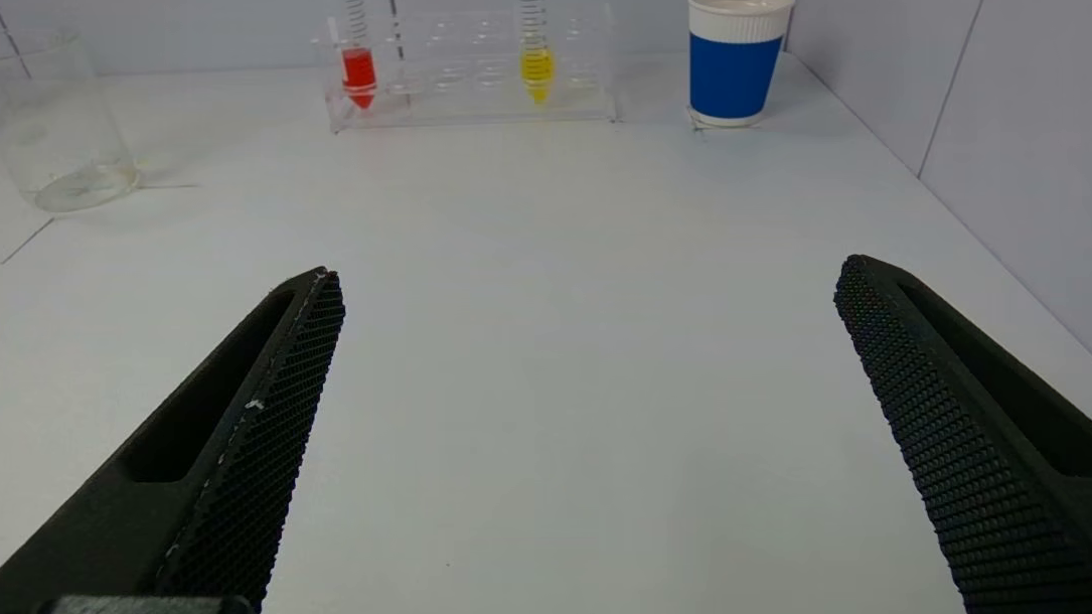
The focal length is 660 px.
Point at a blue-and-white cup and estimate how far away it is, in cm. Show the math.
Pixel: (738, 12)
Endpoints: (690, 55), (777, 55)
Size in pixels = 777 - 690 = 87 px
Real size ≈ 6.3 cm
Depth = focal length · real size / size in pixels = 660 · 6.3 / 87 = 47.8 cm
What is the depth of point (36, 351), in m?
0.336
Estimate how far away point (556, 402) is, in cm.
29.5
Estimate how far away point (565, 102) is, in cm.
54.7
